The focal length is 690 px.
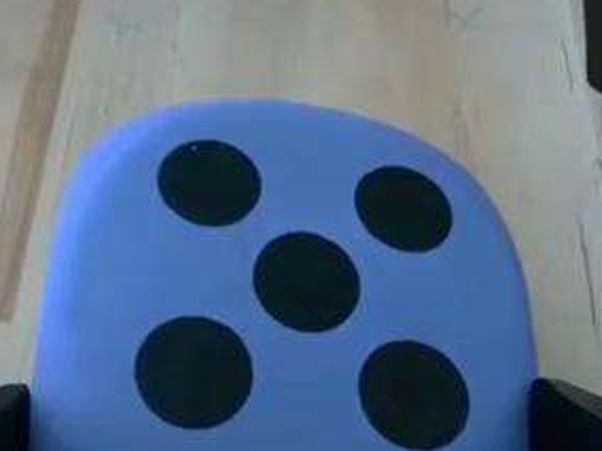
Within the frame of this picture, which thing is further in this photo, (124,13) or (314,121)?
(124,13)

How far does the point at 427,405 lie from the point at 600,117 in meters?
0.176

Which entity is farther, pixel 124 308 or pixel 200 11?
pixel 200 11

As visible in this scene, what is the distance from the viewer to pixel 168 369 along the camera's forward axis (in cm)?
9.6

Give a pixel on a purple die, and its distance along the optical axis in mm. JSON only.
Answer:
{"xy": [280, 346], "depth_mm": 102}

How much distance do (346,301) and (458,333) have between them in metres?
0.018

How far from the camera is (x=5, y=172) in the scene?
205 mm

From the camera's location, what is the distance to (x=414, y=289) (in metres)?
0.112

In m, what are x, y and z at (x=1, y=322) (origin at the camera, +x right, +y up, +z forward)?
(-0.084, -0.027, 0.181)

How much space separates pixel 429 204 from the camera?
0.121m

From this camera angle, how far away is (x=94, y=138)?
8.51 inches

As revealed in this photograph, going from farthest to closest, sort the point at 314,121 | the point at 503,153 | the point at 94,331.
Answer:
the point at 503,153
the point at 314,121
the point at 94,331

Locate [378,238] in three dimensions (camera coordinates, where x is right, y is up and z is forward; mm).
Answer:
(12, -2, 115)

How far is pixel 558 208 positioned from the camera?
0.225m

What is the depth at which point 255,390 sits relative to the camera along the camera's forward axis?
98 mm

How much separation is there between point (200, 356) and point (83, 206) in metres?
0.031

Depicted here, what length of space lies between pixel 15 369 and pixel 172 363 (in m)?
0.099

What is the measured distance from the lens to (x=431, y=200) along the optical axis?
122 mm
